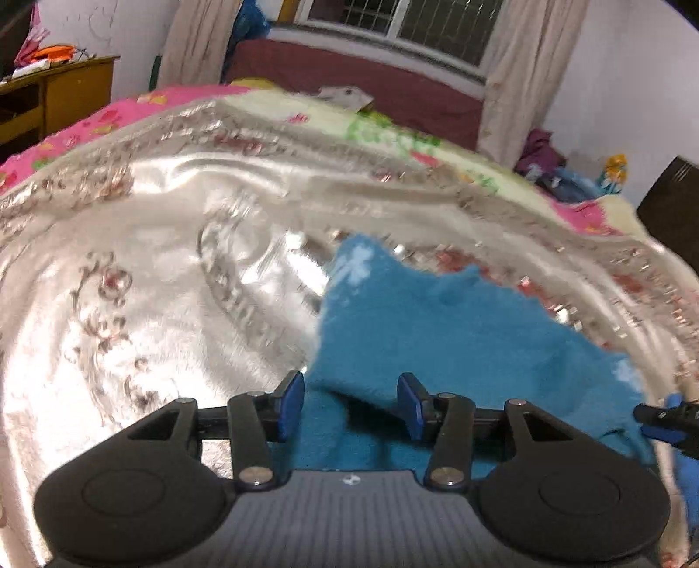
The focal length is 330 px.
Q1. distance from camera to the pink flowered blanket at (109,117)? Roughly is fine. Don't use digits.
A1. Nineteen inches.

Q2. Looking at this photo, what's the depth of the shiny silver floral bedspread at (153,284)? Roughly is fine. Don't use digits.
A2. Eight inches.

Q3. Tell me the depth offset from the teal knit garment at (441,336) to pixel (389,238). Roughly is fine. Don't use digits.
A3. Six inches.

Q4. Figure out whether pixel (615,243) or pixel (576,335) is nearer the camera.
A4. Pixel (576,335).

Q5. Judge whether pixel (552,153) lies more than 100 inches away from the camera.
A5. Nope.

